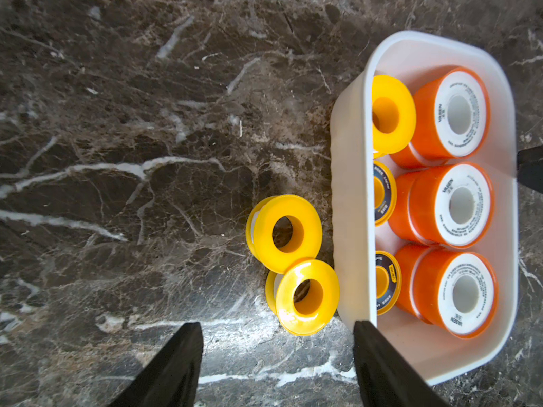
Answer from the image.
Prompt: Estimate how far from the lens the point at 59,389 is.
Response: 15.5cm, roughly.

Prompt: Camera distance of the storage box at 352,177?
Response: I'd estimate 16.9cm.

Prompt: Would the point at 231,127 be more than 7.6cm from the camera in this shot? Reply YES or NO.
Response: YES

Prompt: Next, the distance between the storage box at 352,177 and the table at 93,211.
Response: Close to 18.4cm.

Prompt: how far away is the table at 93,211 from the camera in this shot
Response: Roughly 15.9cm from the viewpoint.

